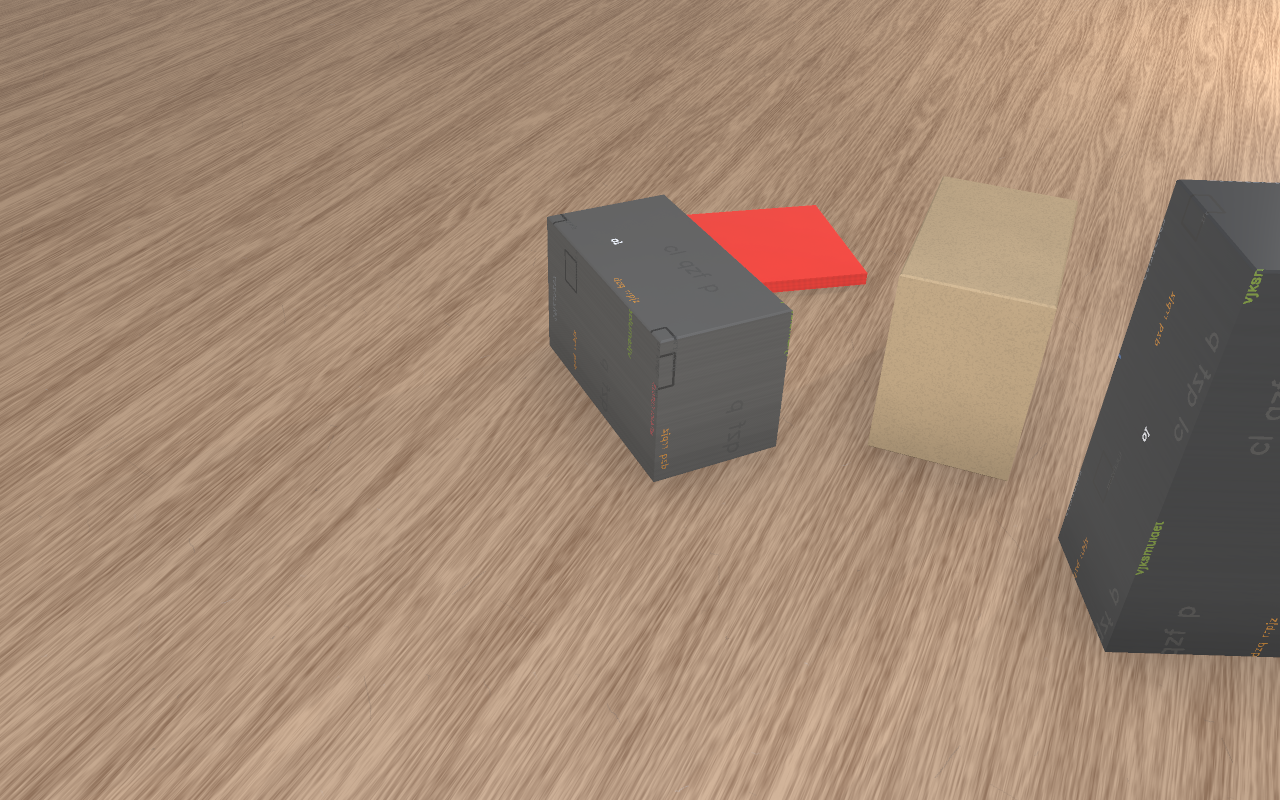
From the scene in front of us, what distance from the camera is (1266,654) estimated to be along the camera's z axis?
1.460 ft

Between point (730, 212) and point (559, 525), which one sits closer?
point (559, 525)

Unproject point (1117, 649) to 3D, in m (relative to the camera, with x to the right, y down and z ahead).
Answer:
(0.185, 0.097, 0.444)

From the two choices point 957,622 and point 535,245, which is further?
point 535,245

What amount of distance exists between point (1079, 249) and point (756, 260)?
21.0 cm

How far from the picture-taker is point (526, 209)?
2.418ft

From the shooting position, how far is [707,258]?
0.534m

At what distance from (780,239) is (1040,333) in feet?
0.793

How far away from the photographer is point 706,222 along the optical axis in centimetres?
71.4

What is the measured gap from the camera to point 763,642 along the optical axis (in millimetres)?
445

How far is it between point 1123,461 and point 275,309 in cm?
43.7

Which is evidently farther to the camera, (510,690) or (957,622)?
(957,622)

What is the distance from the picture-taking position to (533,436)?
546 millimetres

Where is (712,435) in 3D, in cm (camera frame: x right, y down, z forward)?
(3.3, 1.6, 52.0)

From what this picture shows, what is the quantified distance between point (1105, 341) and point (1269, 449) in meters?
0.252

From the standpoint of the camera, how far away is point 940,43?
3.363 ft

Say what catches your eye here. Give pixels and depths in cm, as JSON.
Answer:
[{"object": "box", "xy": [972, 325], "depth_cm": 49.2}]

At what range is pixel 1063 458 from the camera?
0.544 meters
